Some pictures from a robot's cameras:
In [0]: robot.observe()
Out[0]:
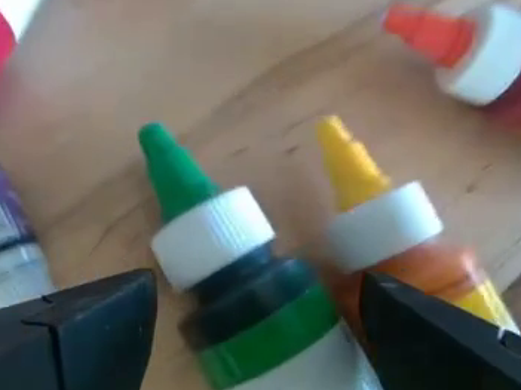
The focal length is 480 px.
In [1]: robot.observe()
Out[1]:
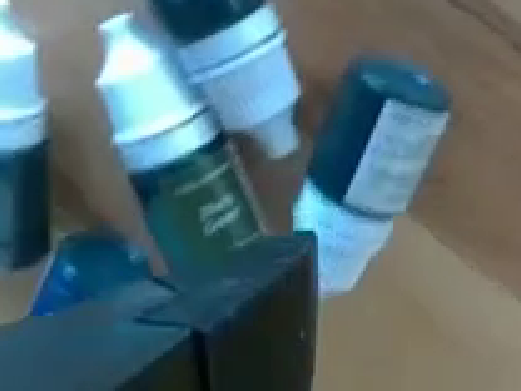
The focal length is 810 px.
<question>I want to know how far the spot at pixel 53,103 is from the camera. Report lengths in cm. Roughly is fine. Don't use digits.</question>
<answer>Sixteen centimetres</answer>
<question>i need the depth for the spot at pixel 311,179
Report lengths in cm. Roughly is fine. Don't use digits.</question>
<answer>Fourteen centimetres</answer>
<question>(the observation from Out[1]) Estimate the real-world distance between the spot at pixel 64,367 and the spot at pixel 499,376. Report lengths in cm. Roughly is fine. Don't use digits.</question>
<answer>Thirteen centimetres</answer>
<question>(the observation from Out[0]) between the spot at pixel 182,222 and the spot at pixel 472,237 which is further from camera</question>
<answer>The spot at pixel 472,237</answer>
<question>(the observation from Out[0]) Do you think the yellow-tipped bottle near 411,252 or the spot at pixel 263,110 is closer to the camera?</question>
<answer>The yellow-tipped bottle near 411,252</answer>
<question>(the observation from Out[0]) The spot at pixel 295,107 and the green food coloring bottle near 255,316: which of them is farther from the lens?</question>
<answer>The spot at pixel 295,107</answer>
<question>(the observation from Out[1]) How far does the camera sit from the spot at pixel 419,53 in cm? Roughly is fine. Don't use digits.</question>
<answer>Fourteen centimetres</answer>
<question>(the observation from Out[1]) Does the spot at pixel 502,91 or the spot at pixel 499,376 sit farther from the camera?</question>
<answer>The spot at pixel 499,376</answer>
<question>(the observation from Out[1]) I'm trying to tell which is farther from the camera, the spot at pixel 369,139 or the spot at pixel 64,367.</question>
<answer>The spot at pixel 369,139</answer>
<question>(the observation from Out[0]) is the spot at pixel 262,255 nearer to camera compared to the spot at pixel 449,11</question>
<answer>Yes</answer>
